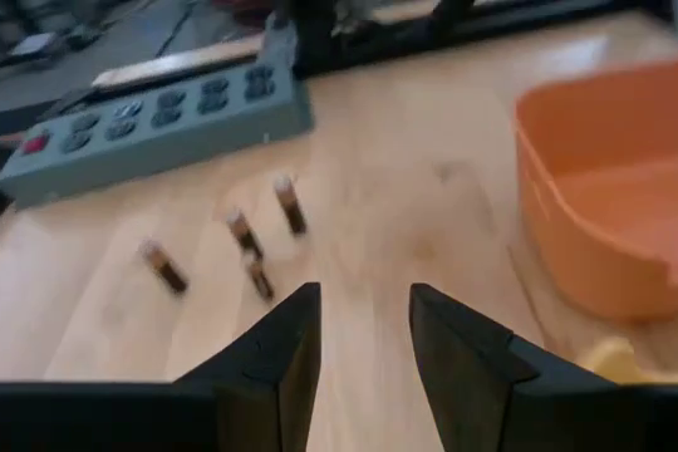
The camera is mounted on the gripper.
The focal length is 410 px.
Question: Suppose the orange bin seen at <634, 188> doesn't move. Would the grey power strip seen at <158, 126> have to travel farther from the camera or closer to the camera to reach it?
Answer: Closer

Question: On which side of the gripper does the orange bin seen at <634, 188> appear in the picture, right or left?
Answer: Right

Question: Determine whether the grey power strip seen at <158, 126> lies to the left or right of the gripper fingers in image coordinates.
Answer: Left

